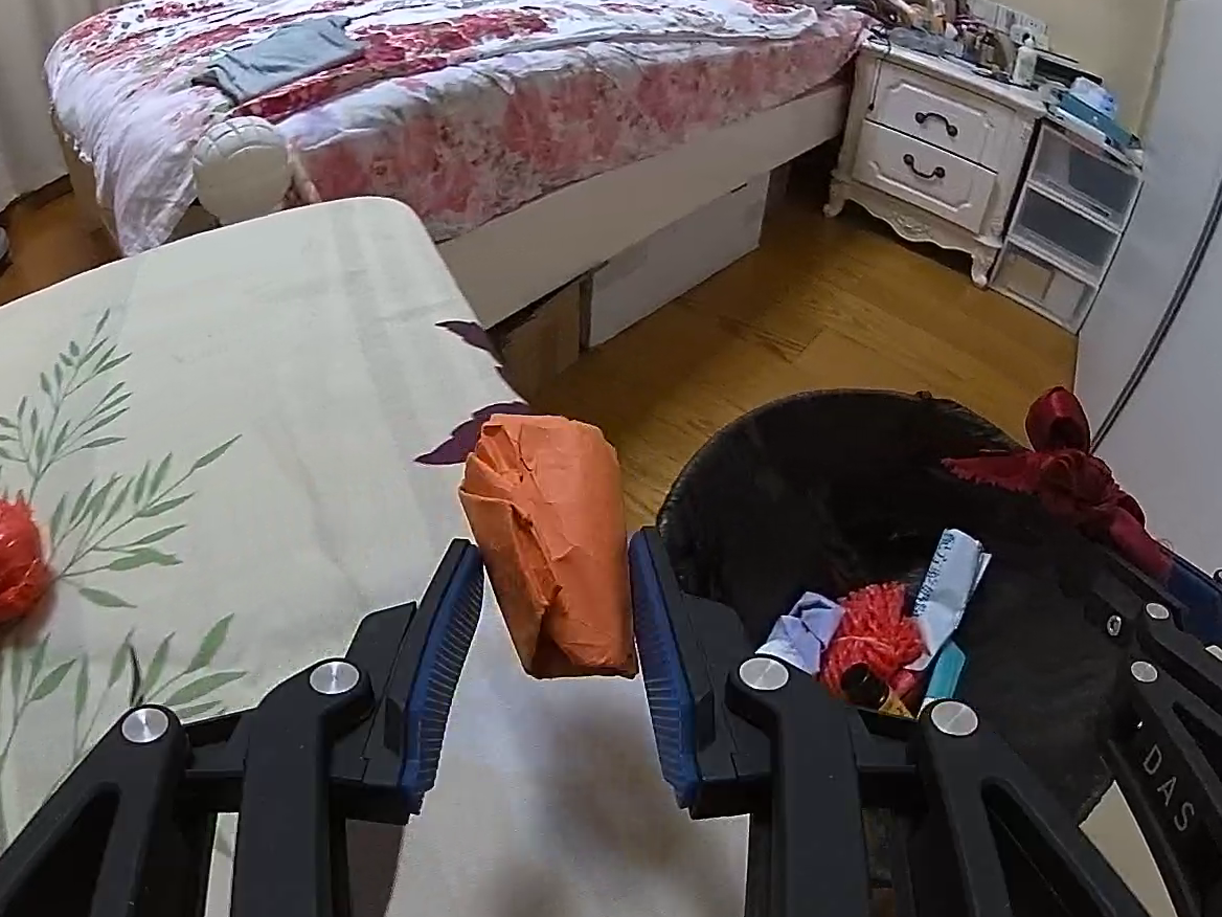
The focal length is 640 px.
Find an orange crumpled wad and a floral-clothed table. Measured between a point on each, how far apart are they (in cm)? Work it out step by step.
Orange crumpled wad: at (545, 511), depth ~ 11.2 cm
Floral-clothed table: at (179, 343), depth ~ 26.4 cm
Difference across the image ~ 17.7 cm
Depth difference = 26.4 - 11.2 = 15.2 cm
Straight-line distance = sqrt(difference across the image**2 + depth difference**2) = sqrt(17.7**2 + 15.2**2) = 23.3 cm
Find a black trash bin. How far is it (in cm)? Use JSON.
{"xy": [807, 469], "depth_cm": 35.2}
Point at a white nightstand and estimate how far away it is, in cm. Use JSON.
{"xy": [932, 144], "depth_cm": 138.9}
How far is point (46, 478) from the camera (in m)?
0.200
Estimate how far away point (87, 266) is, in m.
1.595
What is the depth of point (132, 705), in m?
0.141
